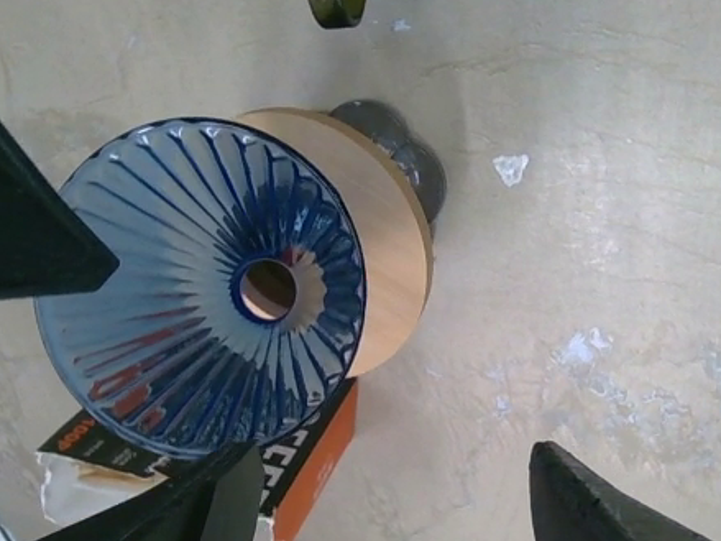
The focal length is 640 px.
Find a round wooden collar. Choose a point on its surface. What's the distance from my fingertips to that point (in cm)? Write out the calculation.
Where the fingertips would meet: at (389, 460), depth ≈ 14.8 cm
Round wooden collar: at (378, 198), depth ≈ 24.8 cm
Ahead = object depth − fingertip depth = 24.8 − 14.8 = 10.0 cm
Right of the fingertips ≈ -1.0 cm
Down from the fingertips ≈ -8.5 cm
Total distance = √(ahead² + right² + down²) = √(10.0² + (-1.0)² + (-8.5)²) = 13.2 cm
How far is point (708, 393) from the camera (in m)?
0.358
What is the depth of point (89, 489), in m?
0.353
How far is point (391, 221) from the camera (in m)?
0.251
